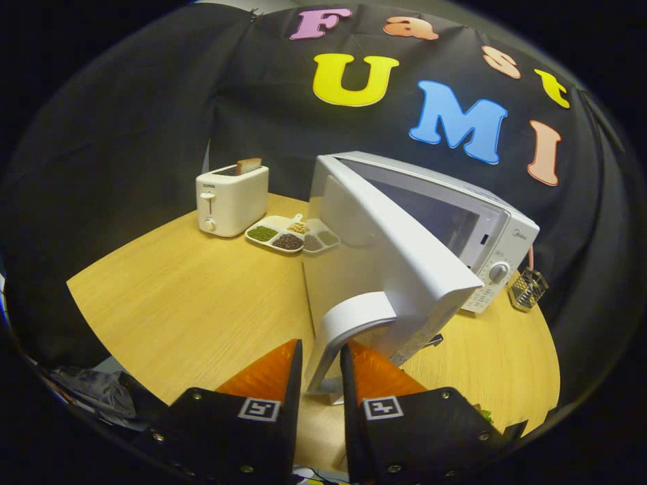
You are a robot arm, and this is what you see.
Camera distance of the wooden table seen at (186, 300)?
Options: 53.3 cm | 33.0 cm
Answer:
33.0 cm
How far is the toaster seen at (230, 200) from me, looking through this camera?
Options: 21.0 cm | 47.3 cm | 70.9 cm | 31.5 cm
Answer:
47.3 cm
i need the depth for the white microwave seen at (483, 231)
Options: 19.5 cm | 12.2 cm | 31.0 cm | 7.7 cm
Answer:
31.0 cm
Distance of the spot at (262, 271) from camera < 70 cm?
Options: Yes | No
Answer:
Yes
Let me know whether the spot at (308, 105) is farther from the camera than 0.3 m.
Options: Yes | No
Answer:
Yes
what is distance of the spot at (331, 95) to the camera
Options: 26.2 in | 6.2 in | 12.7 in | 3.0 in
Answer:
26.2 in
